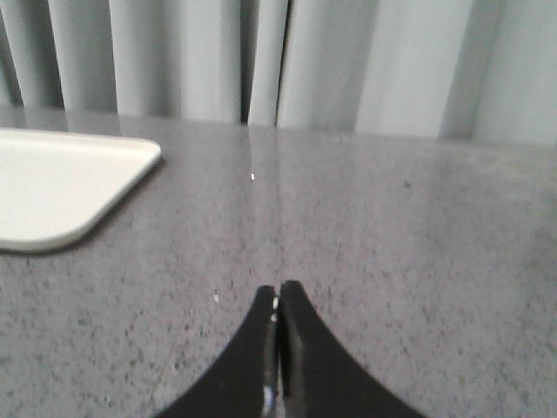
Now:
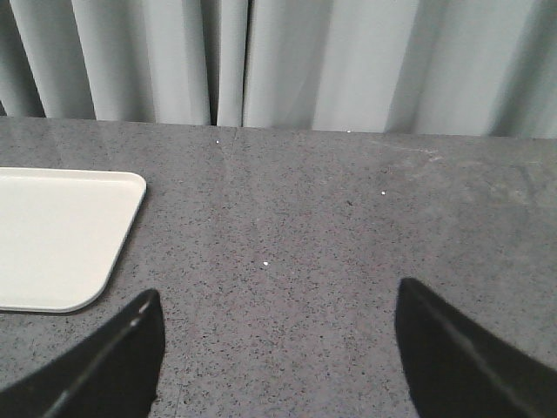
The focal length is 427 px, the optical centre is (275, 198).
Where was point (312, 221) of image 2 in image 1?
[362, 197]
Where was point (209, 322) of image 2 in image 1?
[224, 278]
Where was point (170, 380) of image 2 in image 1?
[157, 337]
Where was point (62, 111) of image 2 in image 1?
[83, 104]
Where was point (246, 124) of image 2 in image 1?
[280, 125]
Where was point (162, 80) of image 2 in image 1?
[192, 72]
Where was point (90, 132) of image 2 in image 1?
[108, 121]
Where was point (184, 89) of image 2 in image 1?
[214, 80]
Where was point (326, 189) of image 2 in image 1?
[376, 173]
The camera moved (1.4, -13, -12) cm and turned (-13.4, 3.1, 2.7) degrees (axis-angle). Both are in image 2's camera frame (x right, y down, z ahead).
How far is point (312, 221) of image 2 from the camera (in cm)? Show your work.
Same point in image 1: (362, 197)
Lens distortion: small
With the camera's turn undone = (362, 197) rotated by (13.4, -3.1, -2.7) degrees = (338, 92)
Disparity in y = 92 − 221 = -129 px
Pixels from centre = 92 − 198 = -106 px
Depth = (focal length × move down − pixels from centre × move ahead) ÷ disparity = (427 × (-13) − (-106) × (-12)) ÷ (-129) = (-5551 − 1272) ÷ (-129) = -6823 ÷ (-129) = 52.9 cm
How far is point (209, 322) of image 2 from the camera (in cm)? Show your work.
Same point in image 1: (224, 278)
Lens distortion: small
With the camera's turn undone = (224, 278) rotated by (13.4, -3.1, -2.7) degrees = (203, 180)
Disparity in y = 180 − 322 = -142 px
Pixels from centre = 180 − 198 = -18 px
Depth = (focal length × move down − pixels from centre × move ahead) ÷ disparity = (427 × (-13) − (-18) × (-12)) ÷ (-142) = (-5551 − 216) ÷ (-142) = -5767 ÷ (-142) = 40.6 cm
